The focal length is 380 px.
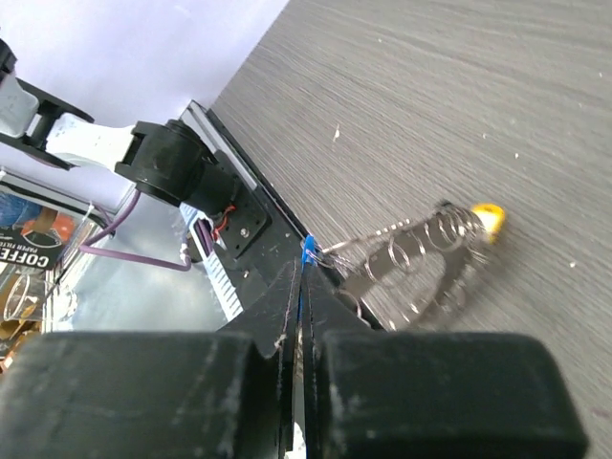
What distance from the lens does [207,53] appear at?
2.260 feet

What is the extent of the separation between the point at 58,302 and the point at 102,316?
0.785 feet

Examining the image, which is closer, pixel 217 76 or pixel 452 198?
pixel 452 198

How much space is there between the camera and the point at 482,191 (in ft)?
0.973

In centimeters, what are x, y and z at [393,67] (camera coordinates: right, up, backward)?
(9.5, 17.9, -41.1)

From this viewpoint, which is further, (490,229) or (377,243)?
(377,243)

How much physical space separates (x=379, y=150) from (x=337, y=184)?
56 mm

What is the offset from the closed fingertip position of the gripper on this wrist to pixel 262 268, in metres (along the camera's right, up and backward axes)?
(-0.048, -0.026, -0.275)

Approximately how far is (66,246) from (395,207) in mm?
856

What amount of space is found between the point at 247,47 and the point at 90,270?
535mm

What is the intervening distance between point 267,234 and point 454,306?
233 mm

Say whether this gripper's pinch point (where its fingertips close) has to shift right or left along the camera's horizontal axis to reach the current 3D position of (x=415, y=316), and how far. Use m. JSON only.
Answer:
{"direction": "right", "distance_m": 0.088}

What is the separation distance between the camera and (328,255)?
37.3 centimetres

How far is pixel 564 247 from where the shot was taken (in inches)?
9.73

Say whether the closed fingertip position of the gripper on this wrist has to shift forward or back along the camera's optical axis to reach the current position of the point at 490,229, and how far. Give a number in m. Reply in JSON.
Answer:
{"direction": "forward", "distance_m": 0.124}

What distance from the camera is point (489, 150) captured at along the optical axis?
30.6 centimetres

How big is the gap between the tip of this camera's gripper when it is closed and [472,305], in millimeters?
176

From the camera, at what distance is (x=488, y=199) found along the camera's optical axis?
11.48 inches

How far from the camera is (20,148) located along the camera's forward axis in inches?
20.29

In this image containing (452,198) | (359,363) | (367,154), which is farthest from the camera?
(367,154)

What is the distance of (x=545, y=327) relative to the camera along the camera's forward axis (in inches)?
9.38

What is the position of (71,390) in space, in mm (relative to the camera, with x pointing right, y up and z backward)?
(-20, -14, -31)

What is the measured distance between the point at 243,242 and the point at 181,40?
430mm

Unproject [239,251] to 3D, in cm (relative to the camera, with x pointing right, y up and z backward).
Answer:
(-8.2, -2.8, -45.2)

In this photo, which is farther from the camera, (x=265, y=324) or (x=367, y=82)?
(x=367, y=82)

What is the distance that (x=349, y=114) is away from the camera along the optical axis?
1.409 feet

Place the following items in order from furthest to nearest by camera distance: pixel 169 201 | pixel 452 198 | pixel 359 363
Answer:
pixel 169 201
pixel 452 198
pixel 359 363
